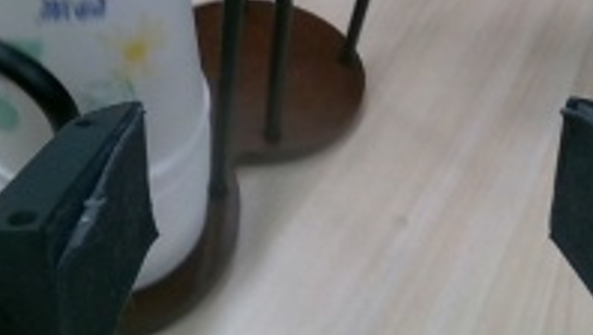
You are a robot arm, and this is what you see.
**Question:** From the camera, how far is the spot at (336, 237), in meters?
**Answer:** 0.264 meters

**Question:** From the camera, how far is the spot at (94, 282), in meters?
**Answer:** 0.079 meters

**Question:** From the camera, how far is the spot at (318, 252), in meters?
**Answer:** 0.259 meters

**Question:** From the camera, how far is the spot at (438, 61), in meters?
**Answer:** 0.343 meters

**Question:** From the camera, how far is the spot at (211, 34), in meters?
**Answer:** 0.317 meters

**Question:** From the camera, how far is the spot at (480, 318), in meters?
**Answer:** 0.249 meters

